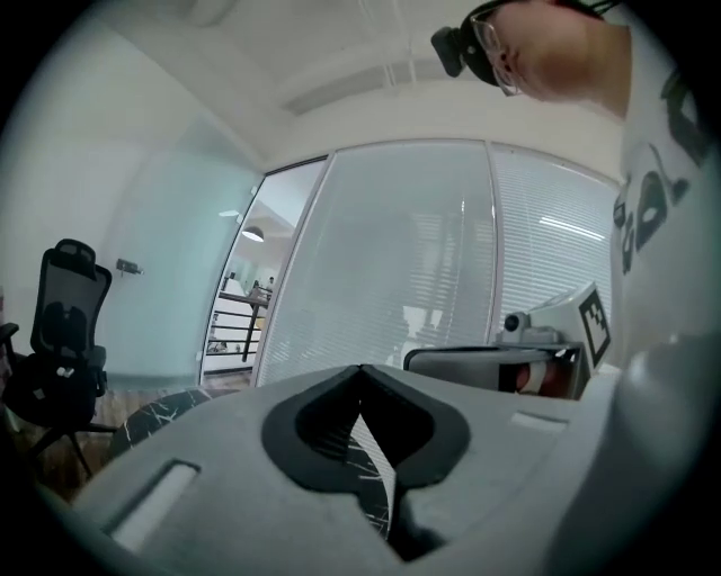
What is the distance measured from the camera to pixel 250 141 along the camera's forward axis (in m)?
1.247

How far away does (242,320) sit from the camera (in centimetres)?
199.3

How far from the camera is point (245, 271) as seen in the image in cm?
209.4

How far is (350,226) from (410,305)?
555 millimetres

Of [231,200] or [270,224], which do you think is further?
[270,224]

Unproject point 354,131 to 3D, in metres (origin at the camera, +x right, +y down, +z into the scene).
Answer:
(-0.056, -1.418, 1.242)

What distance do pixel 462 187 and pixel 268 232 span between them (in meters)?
2.380

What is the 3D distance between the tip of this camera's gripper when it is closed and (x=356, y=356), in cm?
69.0

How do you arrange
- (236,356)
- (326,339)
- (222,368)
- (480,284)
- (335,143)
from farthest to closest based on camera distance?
1. (236,356)
2. (222,368)
3. (335,143)
4. (326,339)
5. (480,284)

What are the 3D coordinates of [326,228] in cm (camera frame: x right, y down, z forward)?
(-21.2, -34.9, 101.2)

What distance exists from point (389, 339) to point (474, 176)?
3.337 ft

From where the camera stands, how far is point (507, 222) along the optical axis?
0.652 meters

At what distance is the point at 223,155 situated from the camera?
1070 millimetres

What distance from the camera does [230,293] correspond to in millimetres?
1808

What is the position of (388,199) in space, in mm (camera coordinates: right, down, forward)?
(160, -496, 916)

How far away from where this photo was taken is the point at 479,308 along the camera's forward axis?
618 millimetres

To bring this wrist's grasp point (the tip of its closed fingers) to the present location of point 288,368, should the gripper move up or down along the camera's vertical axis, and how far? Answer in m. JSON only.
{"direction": "down", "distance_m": 0.407}

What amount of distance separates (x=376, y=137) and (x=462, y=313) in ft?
4.651

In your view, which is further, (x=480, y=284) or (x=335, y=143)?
(x=335, y=143)

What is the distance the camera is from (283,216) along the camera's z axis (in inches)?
83.41

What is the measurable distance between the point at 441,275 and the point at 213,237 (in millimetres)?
1819

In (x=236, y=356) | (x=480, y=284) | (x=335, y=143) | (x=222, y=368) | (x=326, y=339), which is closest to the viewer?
(x=480, y=284)

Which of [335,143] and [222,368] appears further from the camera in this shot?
[222,368]

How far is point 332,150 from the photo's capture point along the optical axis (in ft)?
4.054

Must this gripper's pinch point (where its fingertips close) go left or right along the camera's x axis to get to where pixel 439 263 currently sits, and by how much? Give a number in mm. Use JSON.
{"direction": "right", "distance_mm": 351}

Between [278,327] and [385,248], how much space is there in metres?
0.761

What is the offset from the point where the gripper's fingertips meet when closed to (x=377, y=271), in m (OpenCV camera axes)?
(0.077, -0.119, 0.708)
